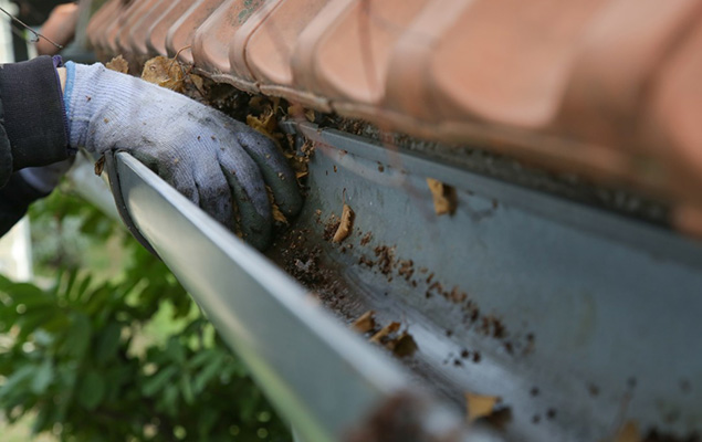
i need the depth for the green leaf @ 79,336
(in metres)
1.321 meters or so.

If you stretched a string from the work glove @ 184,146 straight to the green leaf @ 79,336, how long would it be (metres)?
Around 0.614 meters.

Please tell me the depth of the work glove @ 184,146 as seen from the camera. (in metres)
That's 0.774 meters.

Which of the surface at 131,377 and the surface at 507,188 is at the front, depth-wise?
The surface at 507,188 is nearer the lens.

